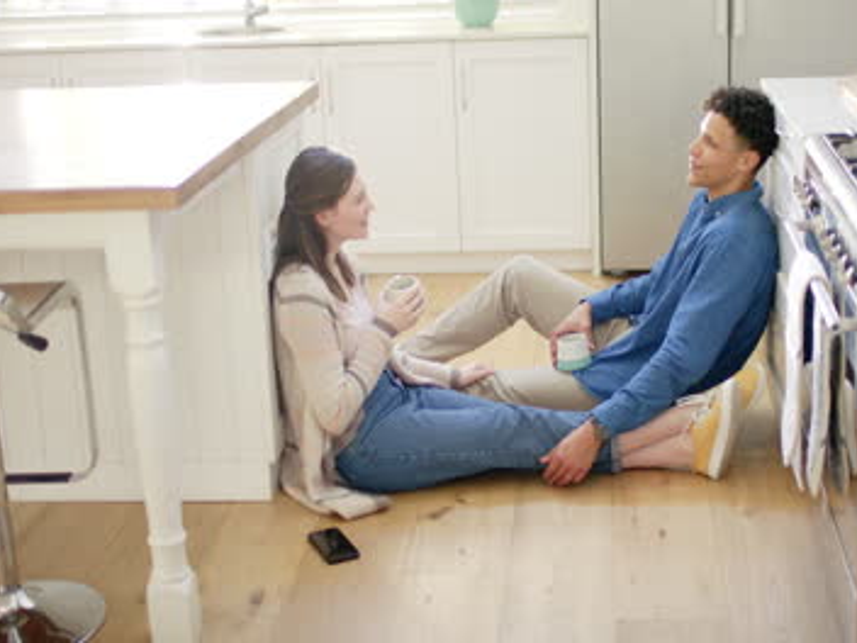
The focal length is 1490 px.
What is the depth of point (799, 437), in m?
2.602
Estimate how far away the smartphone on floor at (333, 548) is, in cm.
309.2
